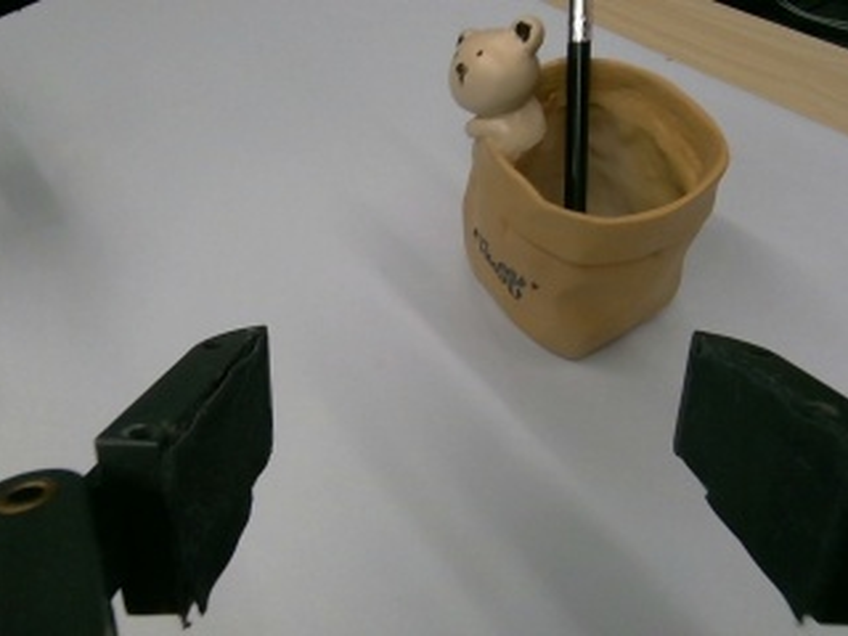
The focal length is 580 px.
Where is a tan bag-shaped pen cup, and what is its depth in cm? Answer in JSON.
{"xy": [592, 231], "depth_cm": 16.1}
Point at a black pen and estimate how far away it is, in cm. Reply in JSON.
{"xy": [576, 102], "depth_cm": 19.5}
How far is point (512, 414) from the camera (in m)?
0.210
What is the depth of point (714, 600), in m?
0.169
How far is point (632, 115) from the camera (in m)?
0.200
